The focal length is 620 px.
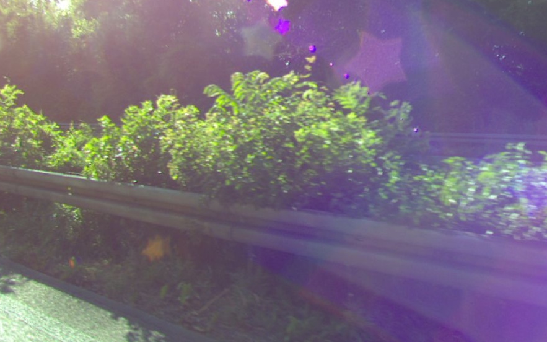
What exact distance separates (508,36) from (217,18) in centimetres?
3233

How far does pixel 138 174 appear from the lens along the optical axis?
29.4ft

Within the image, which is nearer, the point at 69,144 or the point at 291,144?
the point at 291,144

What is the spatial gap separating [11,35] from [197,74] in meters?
21.2

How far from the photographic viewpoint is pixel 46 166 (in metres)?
7.97

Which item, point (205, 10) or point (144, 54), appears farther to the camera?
point (205, 10)

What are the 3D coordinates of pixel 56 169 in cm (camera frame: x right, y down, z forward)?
(-252, -5, 793)

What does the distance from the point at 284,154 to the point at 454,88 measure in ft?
60.7

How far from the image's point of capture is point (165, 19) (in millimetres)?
40184

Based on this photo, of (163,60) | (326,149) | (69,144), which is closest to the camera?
(326,149)

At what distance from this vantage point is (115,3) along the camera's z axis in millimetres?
55692

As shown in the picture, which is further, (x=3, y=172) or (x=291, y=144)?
(x=3, y=172)

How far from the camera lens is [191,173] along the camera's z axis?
12.6m

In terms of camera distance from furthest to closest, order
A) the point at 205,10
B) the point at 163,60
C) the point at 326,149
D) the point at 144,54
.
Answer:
1. the point at 205,10
2. the point at 144,54
3. the point at 163,60
4. the point at 326,149

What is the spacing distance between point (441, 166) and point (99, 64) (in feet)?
132

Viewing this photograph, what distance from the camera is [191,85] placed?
36.5 m

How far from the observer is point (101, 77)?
42103 mm

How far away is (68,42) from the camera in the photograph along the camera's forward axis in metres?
47.6

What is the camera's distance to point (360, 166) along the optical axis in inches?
203

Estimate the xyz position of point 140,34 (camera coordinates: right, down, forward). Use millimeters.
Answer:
(-7938, -8102, 38694)

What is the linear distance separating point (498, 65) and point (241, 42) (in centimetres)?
2470

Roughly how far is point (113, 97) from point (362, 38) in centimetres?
2119

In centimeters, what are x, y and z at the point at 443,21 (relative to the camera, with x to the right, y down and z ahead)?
(667, -568, 2331)
